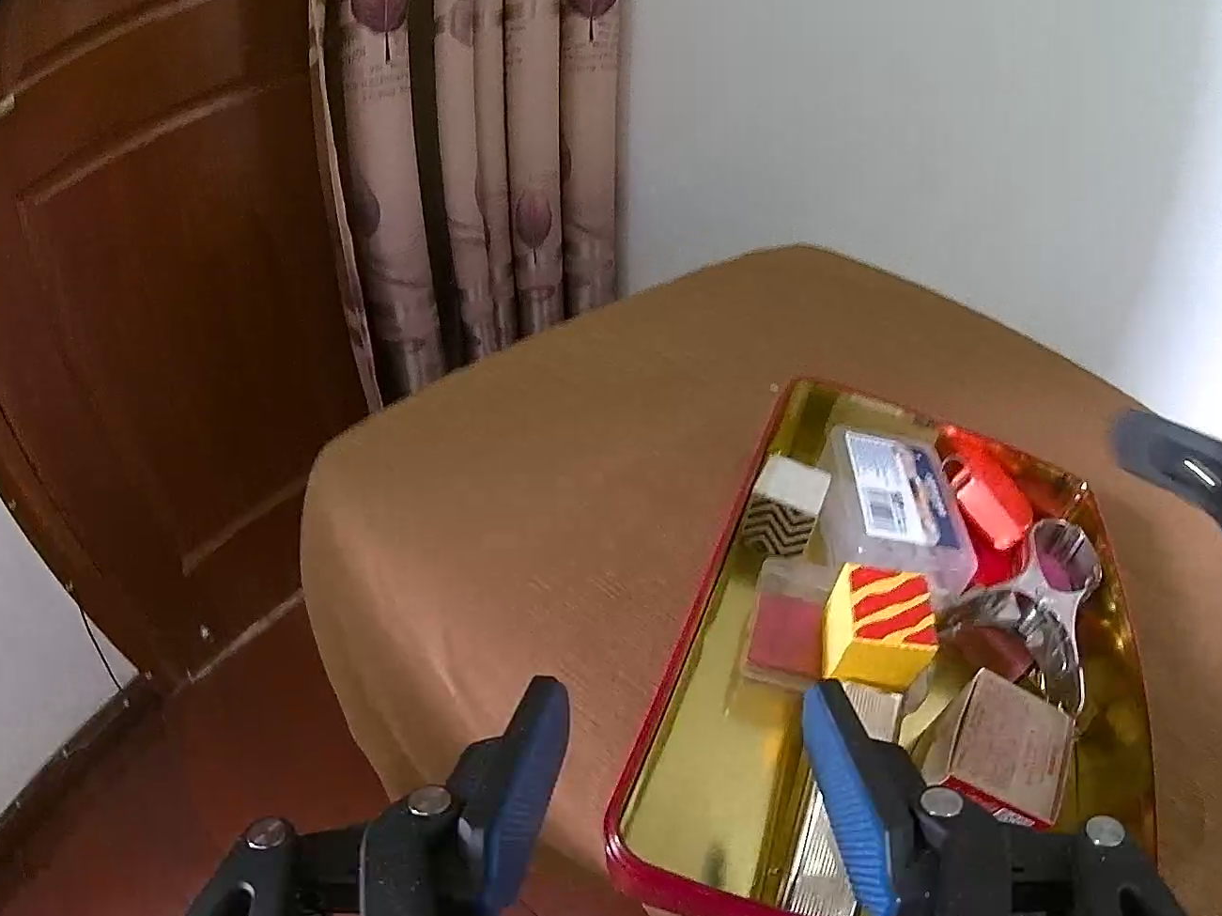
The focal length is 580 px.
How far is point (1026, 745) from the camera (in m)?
0.147
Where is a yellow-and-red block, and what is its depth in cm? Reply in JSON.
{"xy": [882, 628], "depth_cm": 16.5}
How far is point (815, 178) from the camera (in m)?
0.581
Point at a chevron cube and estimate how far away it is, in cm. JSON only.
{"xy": [783, 510], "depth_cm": 23.3}
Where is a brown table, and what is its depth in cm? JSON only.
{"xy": [544, 534], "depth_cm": 26.4}
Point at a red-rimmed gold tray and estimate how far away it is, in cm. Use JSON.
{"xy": [694, 731], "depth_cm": 19.4}
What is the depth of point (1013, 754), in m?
0.145
